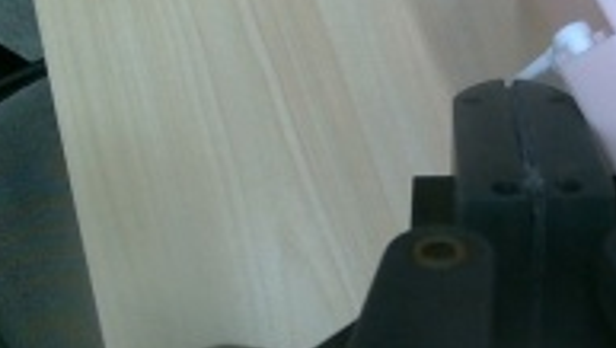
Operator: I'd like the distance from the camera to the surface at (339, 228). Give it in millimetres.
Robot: About 226 millimetres
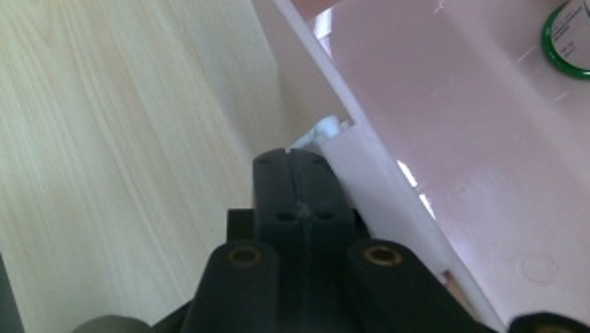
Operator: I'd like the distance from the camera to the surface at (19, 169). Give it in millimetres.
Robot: About 233 millimetres
